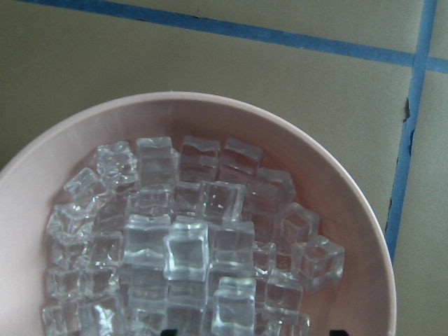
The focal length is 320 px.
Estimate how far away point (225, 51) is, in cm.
24.3
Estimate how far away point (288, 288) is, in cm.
19.1
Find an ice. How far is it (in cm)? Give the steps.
Location: (318, 258)
Opposite edges: (317, 235), (317, 290)
Span in the image = 290 - 235 = 55 px
True span ≈ 3.1 cm
Distance from the camera = focal length · true span / span in the image = 320 · 3.1 / 55 = 18.0 cm
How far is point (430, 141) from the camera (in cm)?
25.1
